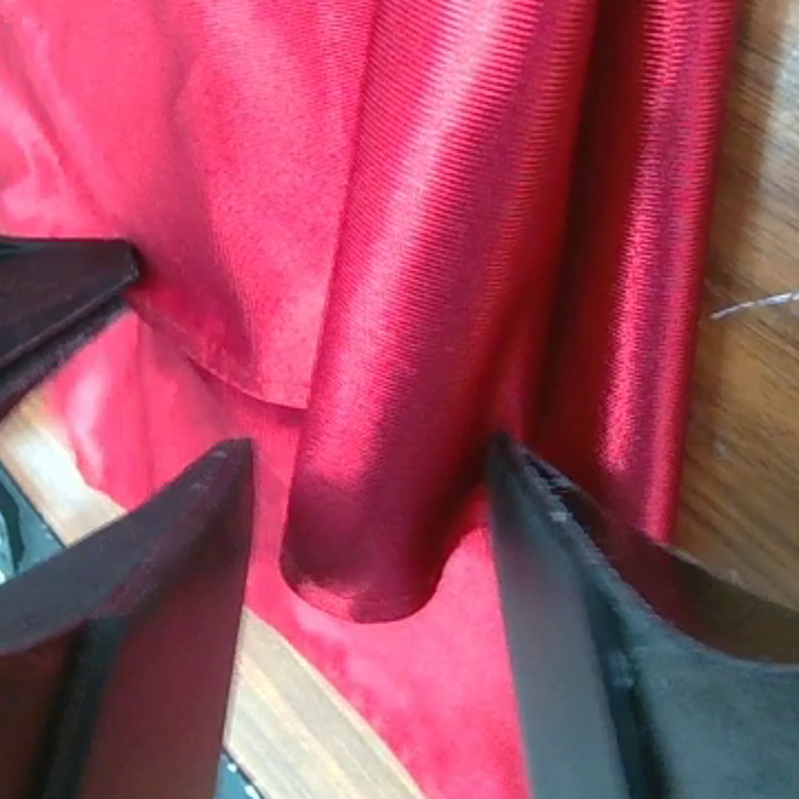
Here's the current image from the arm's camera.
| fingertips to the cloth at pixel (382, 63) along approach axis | 1.8 centimeters |
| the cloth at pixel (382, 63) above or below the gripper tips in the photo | above |
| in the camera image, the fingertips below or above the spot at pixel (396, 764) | above |
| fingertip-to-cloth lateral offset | right: 0.2 centimeters |
